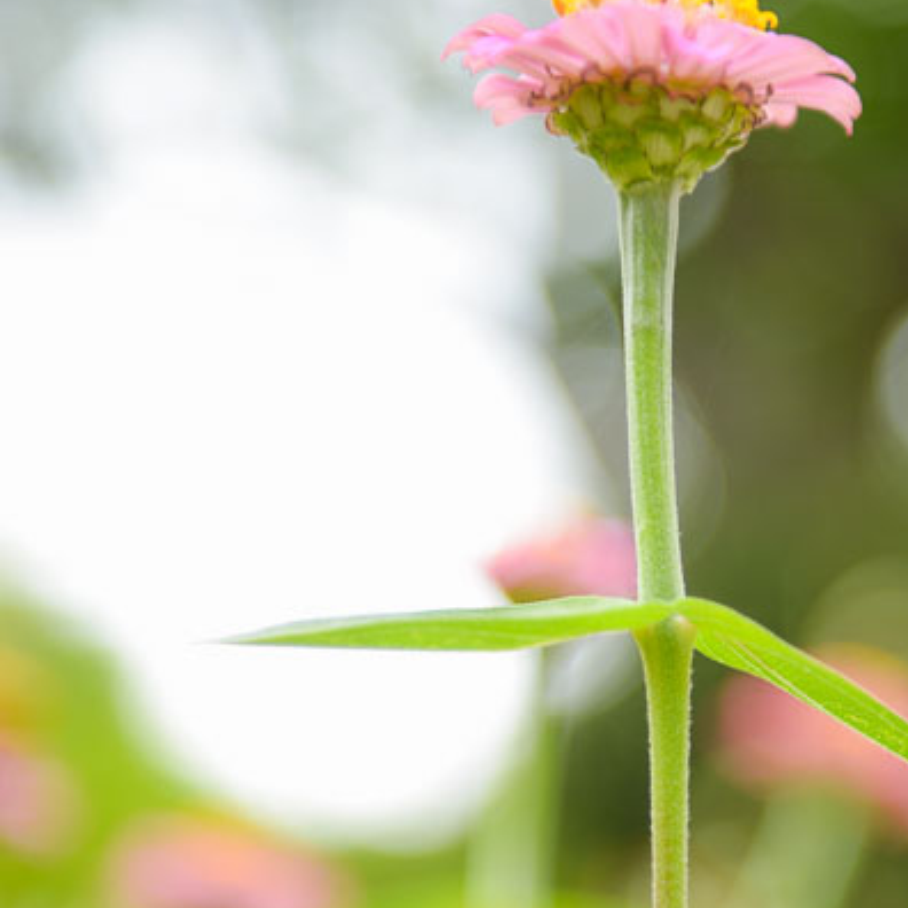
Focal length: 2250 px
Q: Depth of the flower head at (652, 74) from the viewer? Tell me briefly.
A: The depth is 27.7 cm.
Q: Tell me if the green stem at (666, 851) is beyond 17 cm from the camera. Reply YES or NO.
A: YES
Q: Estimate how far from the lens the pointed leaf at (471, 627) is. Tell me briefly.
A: Maybe 25.8 cm.
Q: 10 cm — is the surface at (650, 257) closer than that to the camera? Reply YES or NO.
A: NO
